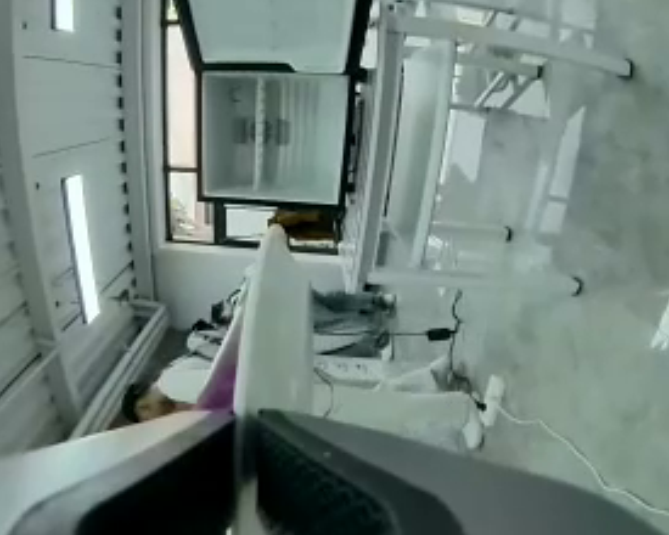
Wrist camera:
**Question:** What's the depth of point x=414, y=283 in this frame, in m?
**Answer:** 1.159 m

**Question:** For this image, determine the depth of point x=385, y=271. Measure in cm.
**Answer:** 113.7 cm

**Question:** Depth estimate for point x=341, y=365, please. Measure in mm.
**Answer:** 3604 mm

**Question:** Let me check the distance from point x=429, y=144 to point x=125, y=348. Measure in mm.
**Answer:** 4084 mm

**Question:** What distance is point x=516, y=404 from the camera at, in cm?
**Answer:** 149.7 cm

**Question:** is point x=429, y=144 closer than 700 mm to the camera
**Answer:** nope

